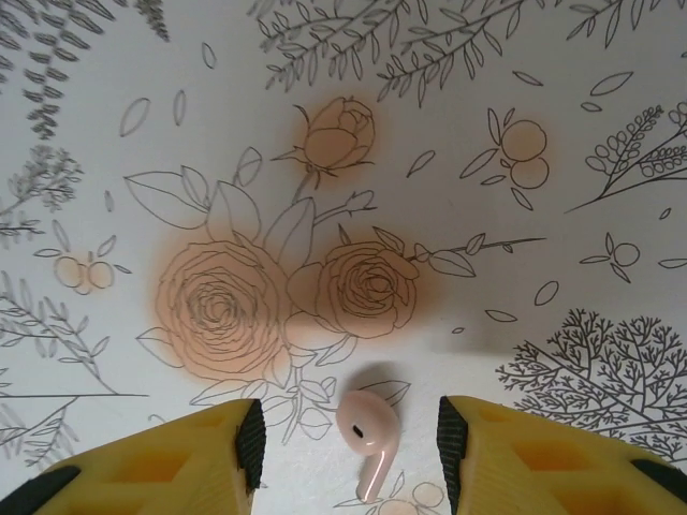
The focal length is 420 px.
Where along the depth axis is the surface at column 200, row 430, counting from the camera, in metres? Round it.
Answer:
It's about 0.07 m away.
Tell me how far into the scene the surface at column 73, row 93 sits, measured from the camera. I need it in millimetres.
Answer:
The depth is 114 mm.
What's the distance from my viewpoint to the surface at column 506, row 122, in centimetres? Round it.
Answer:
I'd say 10 cm.
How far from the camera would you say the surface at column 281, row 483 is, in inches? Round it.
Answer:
Somewhere near 5 in.
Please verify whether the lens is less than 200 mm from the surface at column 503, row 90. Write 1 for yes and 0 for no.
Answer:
1
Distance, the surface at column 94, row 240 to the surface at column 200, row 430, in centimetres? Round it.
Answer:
My estimate is 7 cm.
